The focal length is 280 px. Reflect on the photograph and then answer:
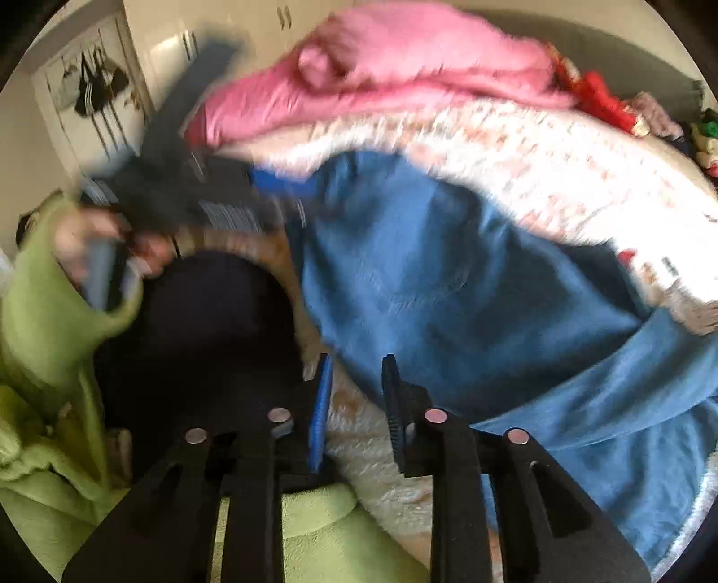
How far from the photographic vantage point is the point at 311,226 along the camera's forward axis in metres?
0.195

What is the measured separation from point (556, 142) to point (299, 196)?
1.576ft

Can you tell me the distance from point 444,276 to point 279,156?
0.378 m

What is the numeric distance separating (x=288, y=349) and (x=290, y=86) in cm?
58.1

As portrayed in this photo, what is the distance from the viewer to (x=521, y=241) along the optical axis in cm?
15.9

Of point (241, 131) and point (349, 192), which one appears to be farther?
point (241, 131)

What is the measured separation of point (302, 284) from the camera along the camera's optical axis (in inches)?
7.29

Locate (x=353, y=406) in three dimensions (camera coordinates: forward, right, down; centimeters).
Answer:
(18.1, -0.2, 7.7)

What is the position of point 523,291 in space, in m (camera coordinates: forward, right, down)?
(0.147, 0.103, -0.003)

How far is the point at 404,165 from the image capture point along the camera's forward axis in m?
0.220

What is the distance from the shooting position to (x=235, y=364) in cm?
18.4

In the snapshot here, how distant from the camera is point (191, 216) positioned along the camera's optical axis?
0.363 ft

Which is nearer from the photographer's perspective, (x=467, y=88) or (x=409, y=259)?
(x=409, y=259)

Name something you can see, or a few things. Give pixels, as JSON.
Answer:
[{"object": "green sleeve", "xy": [49, 305]}]

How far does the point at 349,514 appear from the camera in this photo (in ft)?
0.542

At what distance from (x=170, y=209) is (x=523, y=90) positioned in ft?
2.987

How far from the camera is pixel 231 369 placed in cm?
18.0

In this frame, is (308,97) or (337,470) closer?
(337,470)
